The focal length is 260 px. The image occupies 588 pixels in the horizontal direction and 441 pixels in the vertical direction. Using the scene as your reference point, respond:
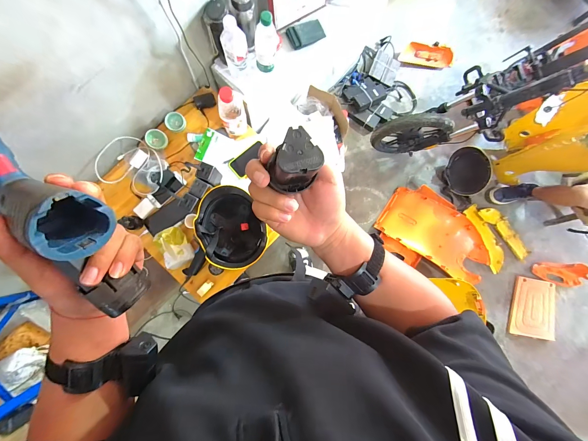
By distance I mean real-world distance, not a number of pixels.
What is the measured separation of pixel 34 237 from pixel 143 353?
178 mm

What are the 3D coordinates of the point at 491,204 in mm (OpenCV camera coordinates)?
(1168, -95, 1517)

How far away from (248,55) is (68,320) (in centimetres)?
87.2

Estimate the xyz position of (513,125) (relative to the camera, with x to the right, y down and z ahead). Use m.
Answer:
(1.254, -0.544, 1.465)

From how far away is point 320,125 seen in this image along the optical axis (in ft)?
3.754

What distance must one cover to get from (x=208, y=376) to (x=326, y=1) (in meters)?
1.157

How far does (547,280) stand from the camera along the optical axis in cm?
151.6

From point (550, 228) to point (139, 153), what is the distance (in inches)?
84.07

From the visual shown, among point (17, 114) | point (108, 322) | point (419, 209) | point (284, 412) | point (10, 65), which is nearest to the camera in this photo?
point (284, 412)

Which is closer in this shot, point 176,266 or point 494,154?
point 176,266

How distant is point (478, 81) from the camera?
42.30 inches

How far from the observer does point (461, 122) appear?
1.402 meters

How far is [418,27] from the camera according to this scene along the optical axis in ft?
5.057

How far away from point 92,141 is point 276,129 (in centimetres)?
65.1

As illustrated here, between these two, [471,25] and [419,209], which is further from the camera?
[471,25]

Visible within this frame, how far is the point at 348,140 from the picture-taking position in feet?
4.801

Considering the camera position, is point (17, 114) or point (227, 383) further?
point (17, 114)

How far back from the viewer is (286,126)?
1.126 m

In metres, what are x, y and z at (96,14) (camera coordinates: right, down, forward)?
(-0.410, -0.428, 0.534)

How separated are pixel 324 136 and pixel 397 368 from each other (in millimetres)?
1030

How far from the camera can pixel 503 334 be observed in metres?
1.431

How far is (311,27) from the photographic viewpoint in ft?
2.922

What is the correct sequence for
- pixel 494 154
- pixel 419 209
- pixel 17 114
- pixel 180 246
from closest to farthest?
1. pixel 17 114
2. pixel 180 246
3. pixel 419 209
4. pixel 494 154
